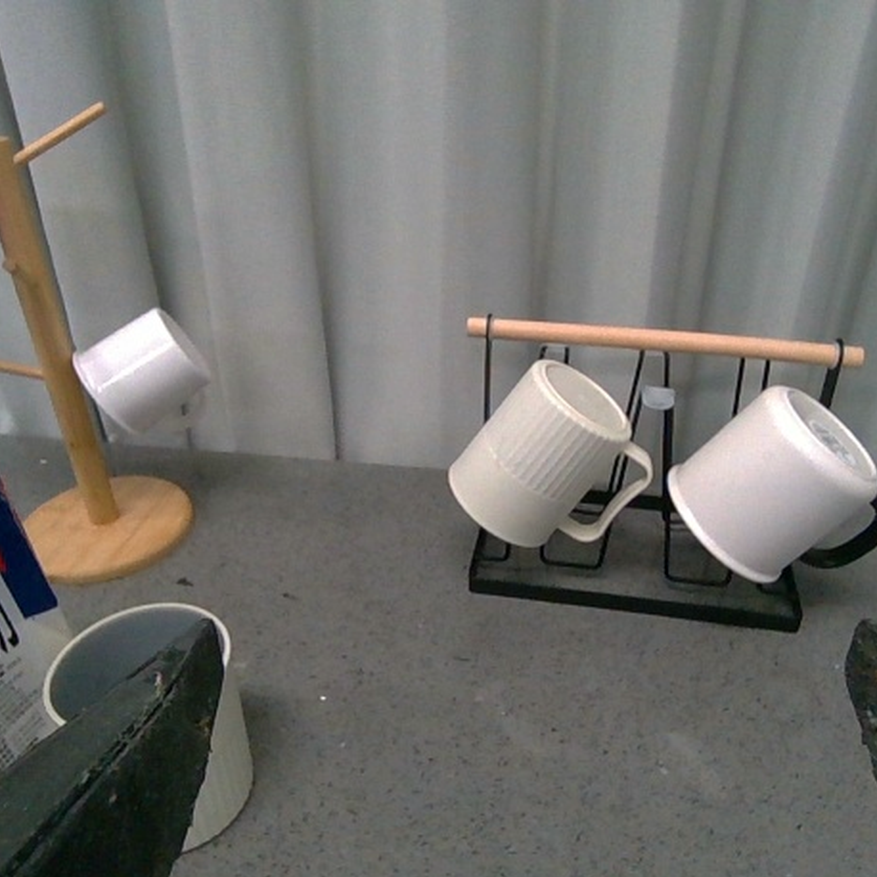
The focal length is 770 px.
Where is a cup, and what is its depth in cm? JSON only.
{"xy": [556, 435], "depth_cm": 44.9}
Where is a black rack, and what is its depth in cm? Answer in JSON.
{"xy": [650, 565], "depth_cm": 55.9}
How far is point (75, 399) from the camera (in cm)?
53.7
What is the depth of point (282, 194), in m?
0.57
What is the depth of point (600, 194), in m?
0.56
